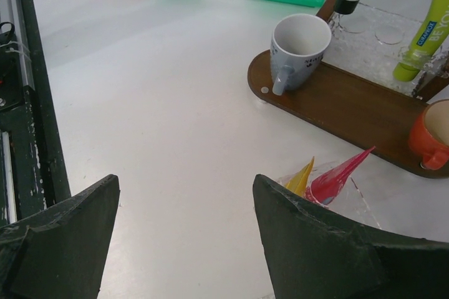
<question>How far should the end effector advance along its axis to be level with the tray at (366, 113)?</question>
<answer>Estimated 0.19 meters.</answer>
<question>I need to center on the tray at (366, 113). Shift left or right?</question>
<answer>Should be right.</answer>
